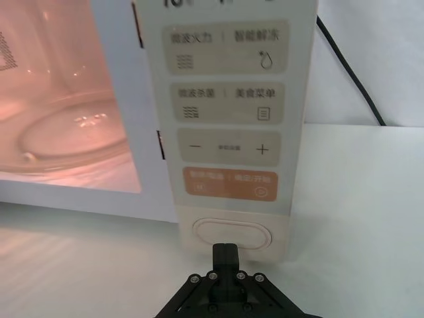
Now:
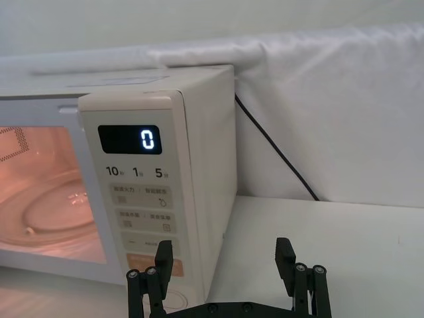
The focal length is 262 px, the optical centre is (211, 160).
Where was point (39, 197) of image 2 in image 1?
[36, 122]
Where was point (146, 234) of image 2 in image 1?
[223, 129]
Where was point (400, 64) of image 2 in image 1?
out of view
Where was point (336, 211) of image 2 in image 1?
[413, 136]
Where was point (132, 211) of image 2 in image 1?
[202, 84]
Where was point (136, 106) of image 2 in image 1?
out of view
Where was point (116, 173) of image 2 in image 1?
[178, 3]
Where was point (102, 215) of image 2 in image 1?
[145, 100]
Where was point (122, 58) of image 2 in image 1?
out of view
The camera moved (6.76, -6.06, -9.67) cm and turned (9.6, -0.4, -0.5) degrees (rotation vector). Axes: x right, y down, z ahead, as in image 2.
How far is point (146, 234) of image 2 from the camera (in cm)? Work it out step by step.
Same point in image 1: (223, 129)
Lens distortion: small
With the camera's turn undone = (223, 129) rotated by (-9.6, 0.4, 0.5) degrees = (225, 173)
Disparity in x = 225 - 146 = 79 px
Pixels from centre = 225 - 211 = 14 px
Depth = (focal length * move right - pixels from centre * move ahead) / disparity = (262 * 6.76 - 14 * (-9.67)) / 79 = (1771.12 - (-135.38)) / 79 = 1906.5 / 79 = 24.1 cm
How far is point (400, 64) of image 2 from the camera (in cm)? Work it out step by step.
Same point in image 1: out of view, so can't triangulate
Estimated depth ≈ 37.0 cm
